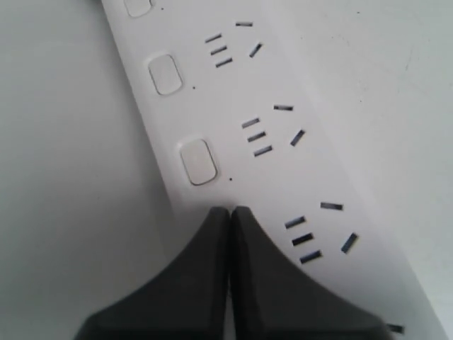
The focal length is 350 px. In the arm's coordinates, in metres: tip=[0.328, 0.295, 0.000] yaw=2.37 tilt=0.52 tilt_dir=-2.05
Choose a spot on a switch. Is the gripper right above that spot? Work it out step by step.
Switch: pixel (198, 161)
Where the gripper would land: (234, 249)
Error right in the image ≈ -0.012 m
Error up in the image ≈ 0.032 m
Image right, in the arm's axes = (cos(yaw), sin(yaw)) = (cos(2.37), sin(2.37)) = (-0.717, 0.697)
Image up, in the arm's axes = (-sin(yaw), cos(yaw)) = (-0.697, -0.717)
Move = error right × image right + error up × image up = -0.012 × (-0.717, 0.697) + 0.032 × (-0.697, -0.717) = (-0.014, -0.031) m
New position = tip + move = (0.328, 0.295) + (-0.014, -0.031) = (0.314, 0.264) m
Length of the move = √((-0.014)² + (-0.031)²) = 0.034 m
Lined up (within 0.02 m)? 0.034 ≥ 0.02, so no
